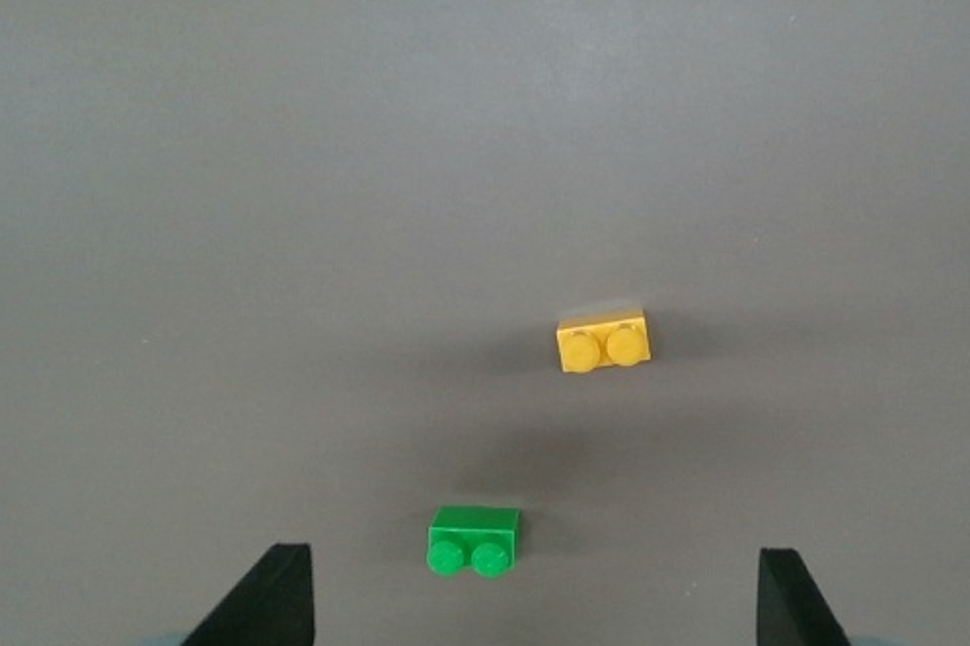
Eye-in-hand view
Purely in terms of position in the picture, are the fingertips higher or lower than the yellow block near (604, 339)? The fingertips are lower in the picture.
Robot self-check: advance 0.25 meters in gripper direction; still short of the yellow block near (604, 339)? yes
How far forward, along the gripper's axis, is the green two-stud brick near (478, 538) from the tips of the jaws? Looking down the gripper's axis, the fingertips are behind the green two-stud brick near (478, 538) by 0.371 meters.
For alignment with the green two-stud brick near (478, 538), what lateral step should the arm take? The lateral shift required before the jaws line up with the green two-stud brick near (478, 538) is 0.069 meters left.
